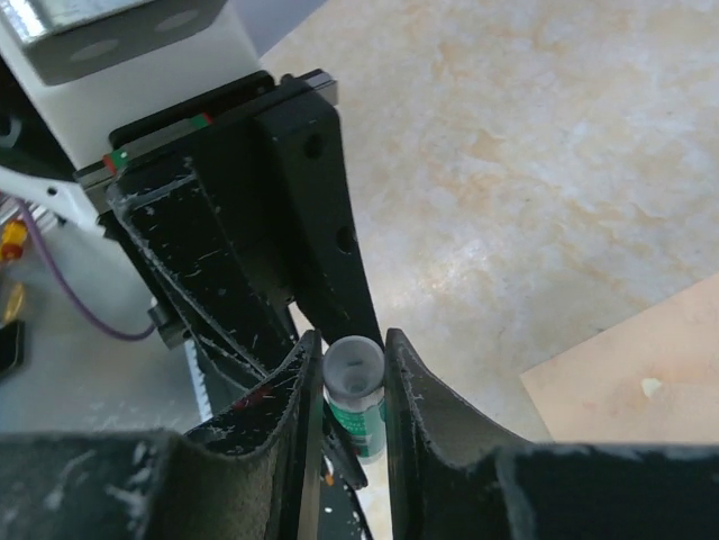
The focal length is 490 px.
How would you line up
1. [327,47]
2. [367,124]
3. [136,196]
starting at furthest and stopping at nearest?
[327,47] > [367,124] > [136,196]

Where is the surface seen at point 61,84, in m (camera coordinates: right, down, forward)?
(-0.070, -0.043, 0.115)

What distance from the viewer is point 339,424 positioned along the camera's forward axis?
0.508ft

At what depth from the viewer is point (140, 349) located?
1.866ft

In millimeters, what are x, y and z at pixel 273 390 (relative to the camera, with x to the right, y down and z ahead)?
(-17, 24, 96)

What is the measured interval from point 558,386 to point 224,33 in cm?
32.0

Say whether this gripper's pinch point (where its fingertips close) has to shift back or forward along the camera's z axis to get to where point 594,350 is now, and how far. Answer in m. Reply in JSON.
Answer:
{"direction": "forward", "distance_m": 0.196}

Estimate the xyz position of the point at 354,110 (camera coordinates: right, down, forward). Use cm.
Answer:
(-0.5, -17.4, 53.3)

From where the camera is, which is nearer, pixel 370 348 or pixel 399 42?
pixel 370 348

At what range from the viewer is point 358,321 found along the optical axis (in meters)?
0.164

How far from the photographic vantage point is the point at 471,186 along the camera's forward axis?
43.6 centimetres

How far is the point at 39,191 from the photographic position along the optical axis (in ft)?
1.285

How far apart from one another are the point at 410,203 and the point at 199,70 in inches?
13.42

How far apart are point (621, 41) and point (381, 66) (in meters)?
0.239

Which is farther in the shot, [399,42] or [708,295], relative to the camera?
[399,42]

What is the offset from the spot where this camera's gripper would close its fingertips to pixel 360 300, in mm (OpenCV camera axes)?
(1, -11, 15)

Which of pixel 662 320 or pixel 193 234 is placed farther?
pixel 662 320

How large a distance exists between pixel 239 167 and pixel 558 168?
1.090ft

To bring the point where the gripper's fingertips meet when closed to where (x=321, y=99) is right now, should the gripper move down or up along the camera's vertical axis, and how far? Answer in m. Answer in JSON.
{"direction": "up", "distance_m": 0.070}

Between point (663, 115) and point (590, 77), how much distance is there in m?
0.072

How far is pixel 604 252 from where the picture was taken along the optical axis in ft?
1.194

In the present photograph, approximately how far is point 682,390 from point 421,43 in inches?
16.12

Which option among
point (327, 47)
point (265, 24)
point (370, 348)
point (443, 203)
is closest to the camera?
point (370, 348)

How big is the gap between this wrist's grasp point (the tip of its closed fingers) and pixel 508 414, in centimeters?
25.5

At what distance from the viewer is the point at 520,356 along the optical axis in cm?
36.9

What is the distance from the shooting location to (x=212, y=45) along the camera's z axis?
13.2 cm

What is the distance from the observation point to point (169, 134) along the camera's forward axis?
13.0cm
